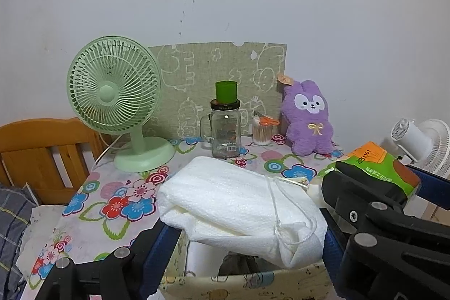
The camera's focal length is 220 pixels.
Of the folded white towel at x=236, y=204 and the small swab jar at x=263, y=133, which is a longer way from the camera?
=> small swab jar
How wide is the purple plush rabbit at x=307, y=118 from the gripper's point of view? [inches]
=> 5.4
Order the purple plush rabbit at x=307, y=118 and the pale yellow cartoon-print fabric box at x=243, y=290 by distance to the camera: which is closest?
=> pale yellow cartoon-print fabric box
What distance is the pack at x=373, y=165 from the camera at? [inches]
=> 5.3
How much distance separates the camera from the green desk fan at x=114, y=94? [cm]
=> 36.5
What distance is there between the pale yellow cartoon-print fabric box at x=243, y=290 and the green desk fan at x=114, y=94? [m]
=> 0.394
